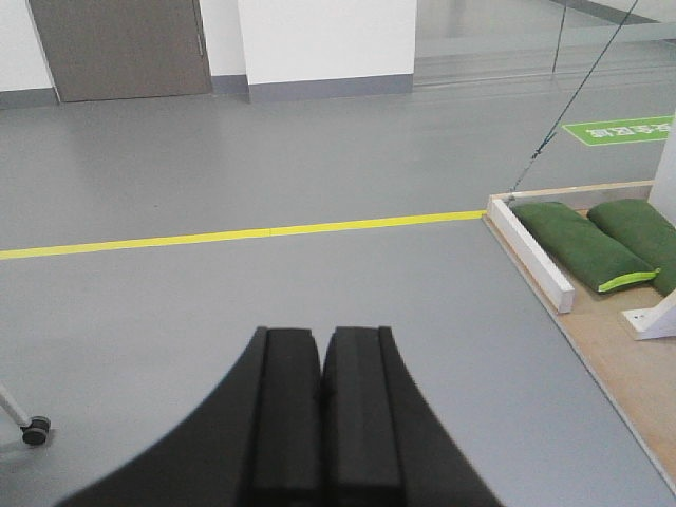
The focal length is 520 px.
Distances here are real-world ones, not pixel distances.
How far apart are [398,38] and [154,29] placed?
138.2 cm

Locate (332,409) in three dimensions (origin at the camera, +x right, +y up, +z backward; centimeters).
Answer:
(0.1, -3.6, -10.7)

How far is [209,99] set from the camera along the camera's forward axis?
3.094 metres

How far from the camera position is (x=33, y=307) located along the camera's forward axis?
1.542 metres

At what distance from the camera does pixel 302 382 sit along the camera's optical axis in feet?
0.382

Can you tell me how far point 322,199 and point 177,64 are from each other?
163.3 centimetres

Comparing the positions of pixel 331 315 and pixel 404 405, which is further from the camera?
pixel 331 315

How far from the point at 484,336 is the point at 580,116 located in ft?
5.626

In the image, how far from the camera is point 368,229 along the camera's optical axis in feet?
5.929

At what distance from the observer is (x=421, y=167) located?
219.7 centimetres

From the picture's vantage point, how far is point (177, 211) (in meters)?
1.991

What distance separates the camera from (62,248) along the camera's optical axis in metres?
1.809

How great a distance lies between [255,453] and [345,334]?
4.4 cm

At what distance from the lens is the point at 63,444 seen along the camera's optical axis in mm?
1140

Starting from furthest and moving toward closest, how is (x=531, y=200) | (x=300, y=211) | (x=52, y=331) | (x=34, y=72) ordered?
(x=34, y=72) → (x=300, y=211) → (x=531, y=200) → (x=52, y=331)

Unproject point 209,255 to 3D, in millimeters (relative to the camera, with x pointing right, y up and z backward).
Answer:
(-381, -81, -1728)

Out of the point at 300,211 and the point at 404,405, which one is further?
the point at 300,211

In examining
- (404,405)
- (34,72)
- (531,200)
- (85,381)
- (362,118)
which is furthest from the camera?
(34,72)

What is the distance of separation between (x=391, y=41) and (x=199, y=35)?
1100 millimetres

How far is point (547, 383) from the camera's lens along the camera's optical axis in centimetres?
120.9

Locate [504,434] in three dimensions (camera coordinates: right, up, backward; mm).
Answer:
(374, -427, -1104)

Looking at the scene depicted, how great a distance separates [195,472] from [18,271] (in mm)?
1890

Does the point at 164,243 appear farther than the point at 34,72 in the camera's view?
No
